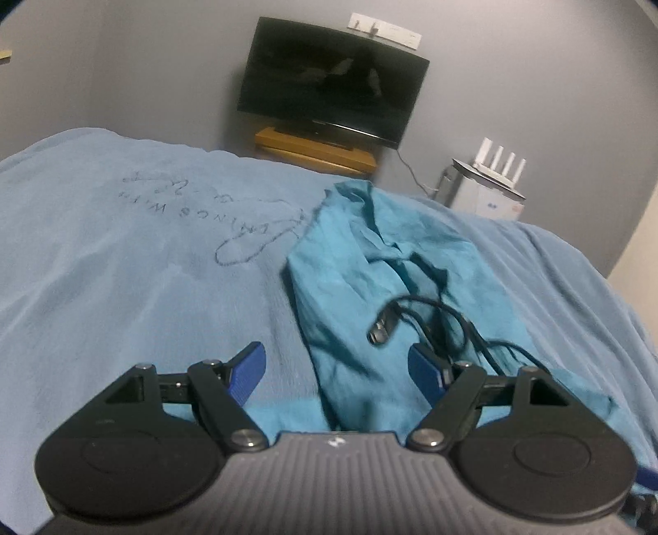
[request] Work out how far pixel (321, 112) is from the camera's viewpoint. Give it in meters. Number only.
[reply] 1.31
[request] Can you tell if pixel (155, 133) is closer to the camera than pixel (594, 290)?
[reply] no
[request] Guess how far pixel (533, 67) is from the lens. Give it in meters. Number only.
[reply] 1.23
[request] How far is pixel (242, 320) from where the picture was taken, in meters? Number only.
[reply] 0.27
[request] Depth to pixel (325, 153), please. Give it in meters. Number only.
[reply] 1.29
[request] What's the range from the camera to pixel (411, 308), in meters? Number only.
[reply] 0.30
